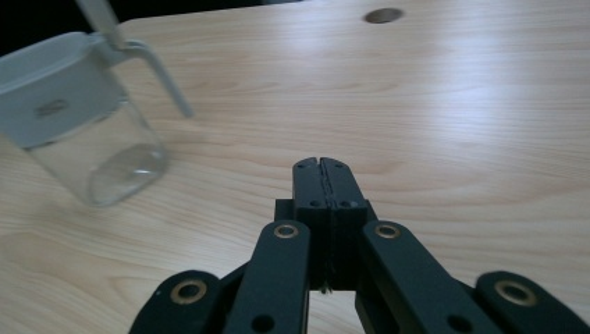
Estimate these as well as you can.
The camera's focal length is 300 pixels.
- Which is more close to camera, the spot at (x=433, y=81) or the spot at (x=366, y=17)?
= spot at (x=433, y=81)
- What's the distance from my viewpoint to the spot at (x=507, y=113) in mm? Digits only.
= 218
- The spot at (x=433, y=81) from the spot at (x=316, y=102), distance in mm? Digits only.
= 103
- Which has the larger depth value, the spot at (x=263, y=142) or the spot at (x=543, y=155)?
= spot at (x=263, y=142)
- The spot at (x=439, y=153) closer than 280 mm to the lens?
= Yep.
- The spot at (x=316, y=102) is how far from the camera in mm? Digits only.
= 277
